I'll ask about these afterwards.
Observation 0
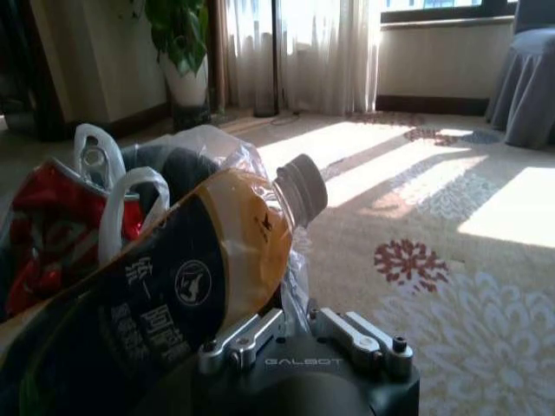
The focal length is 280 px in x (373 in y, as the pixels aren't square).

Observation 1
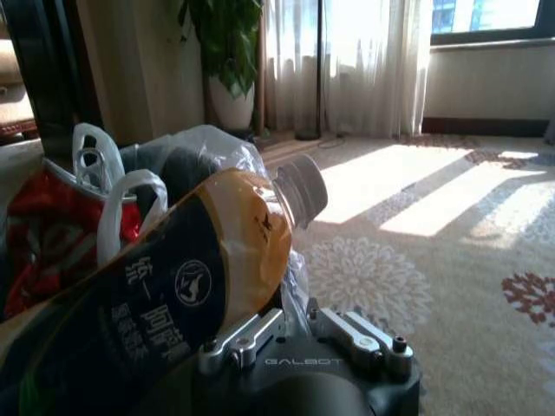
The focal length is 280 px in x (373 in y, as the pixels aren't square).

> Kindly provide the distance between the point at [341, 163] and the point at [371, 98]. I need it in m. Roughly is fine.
0.7 metres
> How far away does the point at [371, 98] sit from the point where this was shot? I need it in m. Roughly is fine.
2.2 metres
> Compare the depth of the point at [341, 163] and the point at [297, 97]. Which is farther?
The point at [297, 97]
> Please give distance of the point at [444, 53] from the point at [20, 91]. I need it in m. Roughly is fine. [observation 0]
3.0 metres
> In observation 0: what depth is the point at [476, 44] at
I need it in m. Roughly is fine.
1.9 metres
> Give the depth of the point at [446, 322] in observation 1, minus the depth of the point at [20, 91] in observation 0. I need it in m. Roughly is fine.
-1.3 metres
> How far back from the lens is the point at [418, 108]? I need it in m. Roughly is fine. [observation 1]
2.1 metres
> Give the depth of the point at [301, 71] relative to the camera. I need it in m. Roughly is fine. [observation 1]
2.4 metres
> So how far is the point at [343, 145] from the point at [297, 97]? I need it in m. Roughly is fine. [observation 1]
0.6 metres
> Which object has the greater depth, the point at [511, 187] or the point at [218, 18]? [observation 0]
The point at [218, 18]
